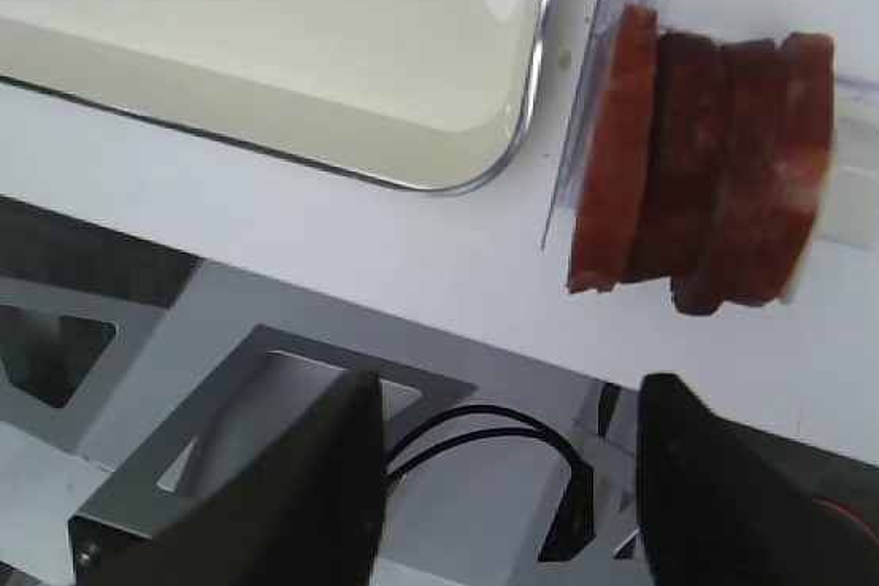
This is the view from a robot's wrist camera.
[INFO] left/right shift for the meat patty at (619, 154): right: 0.9in
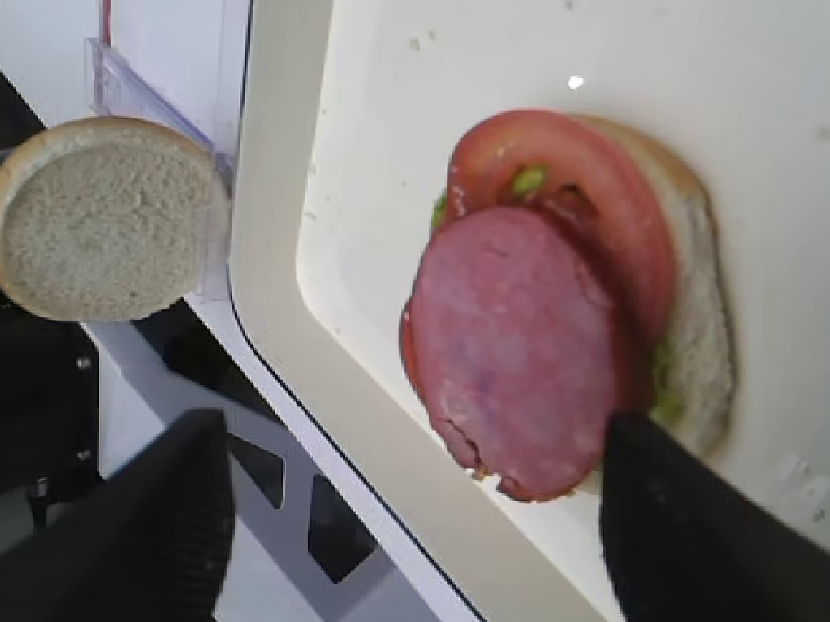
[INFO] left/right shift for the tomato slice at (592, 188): right: 1.4in
